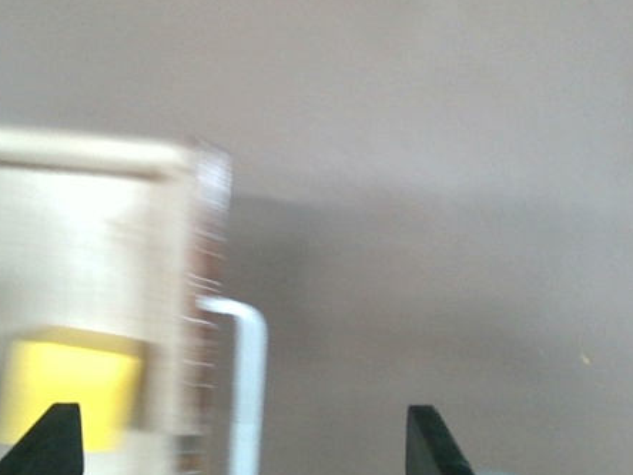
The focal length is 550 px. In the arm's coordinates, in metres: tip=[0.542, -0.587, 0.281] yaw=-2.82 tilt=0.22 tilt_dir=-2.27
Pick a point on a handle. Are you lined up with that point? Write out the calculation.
Handle: at (251, 405)
Going straight down, the gripper lands at: (200, 315)
Gap right in the picture: about 0.041 m
Gap up in the picture: about -0.076 m
Picture right, in the arm's axes = (cos(yaw), sin(yaw)) = (cos(-2.82), sin(-2.82)) = (-0.949, -0.316)
Picture up, in the arm's axes = (-sin(yaw), cos(yaw)) = (0.316, -0.949)
Move = gap right * picture right + gap up * picture up = 0.041 * (-0.949, -0.316) + (-0.076) * (0.316, -0.949) = (-0.063, 0.059) m
Target = tip + move = (0.542, -0.587) + (-0.063, 0.059) = (0.479, -0.528) m
Length of the move = sqrt((-0.063)^2 + 0.059^2) = 0.086 m
Lined up (within 0.02 m)? 0.086 >= 0.02, so no
